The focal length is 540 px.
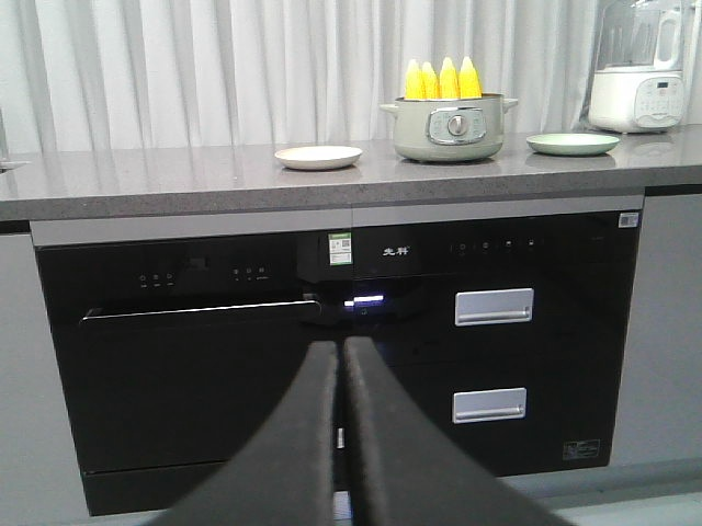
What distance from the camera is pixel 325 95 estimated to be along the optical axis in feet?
5.237

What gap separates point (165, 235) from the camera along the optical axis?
1019 millimetres

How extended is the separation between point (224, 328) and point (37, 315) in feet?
1.133

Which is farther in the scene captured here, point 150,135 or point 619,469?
point 150,135

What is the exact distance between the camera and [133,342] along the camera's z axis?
3.503ft

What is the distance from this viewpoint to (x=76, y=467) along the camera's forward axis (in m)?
1.144

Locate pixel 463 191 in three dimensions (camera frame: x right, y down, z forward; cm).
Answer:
(24.0, -9.6, 104.0)

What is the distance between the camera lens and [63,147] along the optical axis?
1.574 meters

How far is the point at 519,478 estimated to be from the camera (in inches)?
50.68

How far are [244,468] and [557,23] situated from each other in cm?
174.4

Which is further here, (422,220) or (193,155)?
(193,155)

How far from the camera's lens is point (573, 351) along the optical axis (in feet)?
3.900

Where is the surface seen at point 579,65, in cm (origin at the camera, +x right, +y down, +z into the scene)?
(71.3, -52.1, 161.3)

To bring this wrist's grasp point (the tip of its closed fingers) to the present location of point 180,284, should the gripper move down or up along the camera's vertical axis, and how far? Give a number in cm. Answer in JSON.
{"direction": "down", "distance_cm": 5.3}

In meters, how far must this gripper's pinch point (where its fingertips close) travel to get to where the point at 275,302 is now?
0.960

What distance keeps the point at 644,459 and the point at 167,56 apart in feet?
5.257

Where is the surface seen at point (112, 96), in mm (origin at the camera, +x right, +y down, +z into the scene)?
(-634, -407, 1539)

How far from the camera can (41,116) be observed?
154.7cm

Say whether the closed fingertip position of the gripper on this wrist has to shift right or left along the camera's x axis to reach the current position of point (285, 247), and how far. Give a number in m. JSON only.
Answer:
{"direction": "left", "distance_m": 0.101}

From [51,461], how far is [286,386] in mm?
510

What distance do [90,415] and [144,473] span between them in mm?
177

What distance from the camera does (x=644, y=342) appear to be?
1.195 meters

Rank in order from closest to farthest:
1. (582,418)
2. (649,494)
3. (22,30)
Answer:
1. (582,418)
2. (649,494)
3. (22,30)

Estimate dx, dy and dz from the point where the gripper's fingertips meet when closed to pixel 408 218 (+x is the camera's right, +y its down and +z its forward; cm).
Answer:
(13.8, -7.4, 93.9)

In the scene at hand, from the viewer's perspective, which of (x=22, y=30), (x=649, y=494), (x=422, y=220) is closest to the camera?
(x=422, y=220)

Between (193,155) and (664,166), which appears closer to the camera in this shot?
(664,166)

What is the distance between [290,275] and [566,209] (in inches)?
22.20
